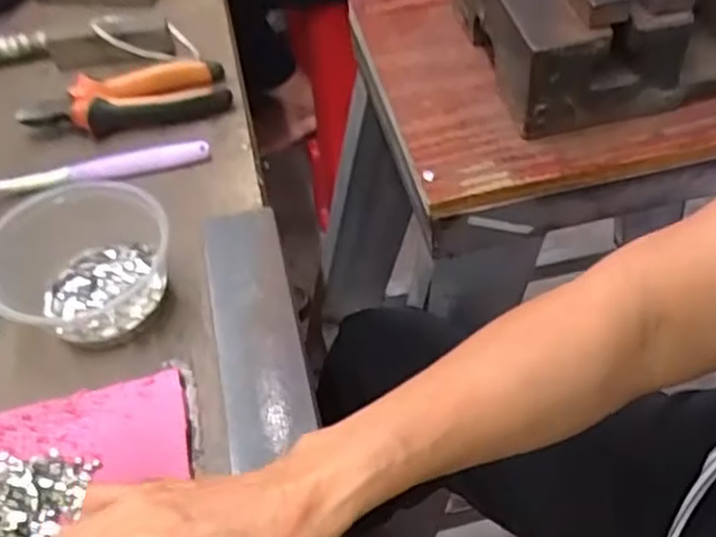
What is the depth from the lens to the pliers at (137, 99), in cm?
54.0
